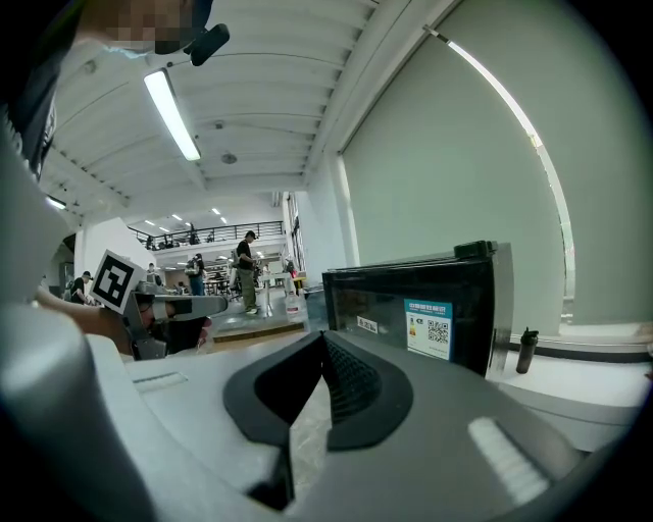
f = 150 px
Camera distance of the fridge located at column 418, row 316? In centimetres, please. 21.1 cm.
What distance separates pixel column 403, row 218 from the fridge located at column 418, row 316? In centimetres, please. 133.4 cm.
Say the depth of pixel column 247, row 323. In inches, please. 106.2 in.
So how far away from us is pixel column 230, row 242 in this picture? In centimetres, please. 436.7 cm.
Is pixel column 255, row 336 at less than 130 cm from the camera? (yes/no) No.
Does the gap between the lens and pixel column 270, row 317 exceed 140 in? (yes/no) No.
